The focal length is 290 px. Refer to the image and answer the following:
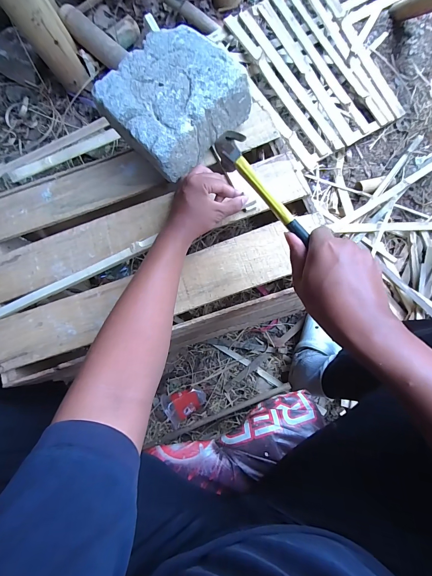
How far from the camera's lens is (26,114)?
91.9cm

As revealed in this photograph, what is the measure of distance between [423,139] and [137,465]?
3.488 ft

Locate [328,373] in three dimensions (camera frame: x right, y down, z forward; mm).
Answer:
(236, 178, 598)

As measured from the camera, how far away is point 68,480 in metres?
0.227

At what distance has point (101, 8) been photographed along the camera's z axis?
0.941 m

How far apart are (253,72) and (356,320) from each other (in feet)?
2.912

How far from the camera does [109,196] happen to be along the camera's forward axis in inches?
20.64

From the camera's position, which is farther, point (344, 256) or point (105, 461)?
point (344, 256)

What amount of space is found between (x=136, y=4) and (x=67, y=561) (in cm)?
135.5

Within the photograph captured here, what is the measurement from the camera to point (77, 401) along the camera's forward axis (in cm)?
28.1

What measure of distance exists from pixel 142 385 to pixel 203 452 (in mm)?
280

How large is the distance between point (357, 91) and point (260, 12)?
1.199 ft

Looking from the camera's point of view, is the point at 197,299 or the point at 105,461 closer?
the point at 105,461

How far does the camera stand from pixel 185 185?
0.427m

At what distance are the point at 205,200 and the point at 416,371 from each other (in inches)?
13.04

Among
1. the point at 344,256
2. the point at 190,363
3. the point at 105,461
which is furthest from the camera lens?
the point at 190,363

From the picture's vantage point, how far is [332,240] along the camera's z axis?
0.285 meters

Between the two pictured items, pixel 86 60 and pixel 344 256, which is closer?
pixel 344 256

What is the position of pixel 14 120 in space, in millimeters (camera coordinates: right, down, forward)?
(-650, -543, 922)

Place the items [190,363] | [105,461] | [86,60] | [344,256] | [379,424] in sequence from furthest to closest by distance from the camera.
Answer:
[86,60] → [190,363] → [379,424] → [344,256] → [105,461]

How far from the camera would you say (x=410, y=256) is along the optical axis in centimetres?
77.6

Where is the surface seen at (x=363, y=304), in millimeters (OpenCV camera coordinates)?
(138, 15, 268)

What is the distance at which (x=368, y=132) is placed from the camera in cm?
82.0
